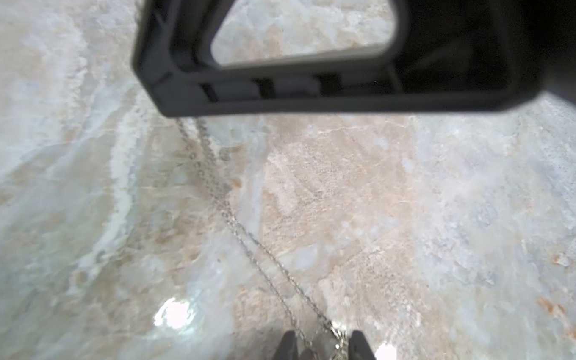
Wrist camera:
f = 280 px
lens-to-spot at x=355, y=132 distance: 14.6 centimeters
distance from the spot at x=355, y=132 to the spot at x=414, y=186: 4.0 centimeters
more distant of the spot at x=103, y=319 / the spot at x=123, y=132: the spot at x=123, y=132
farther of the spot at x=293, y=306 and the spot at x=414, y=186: the spot at x=414, y=186
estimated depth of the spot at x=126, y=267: 10.3 centimeters
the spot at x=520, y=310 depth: 12.1 centimeters
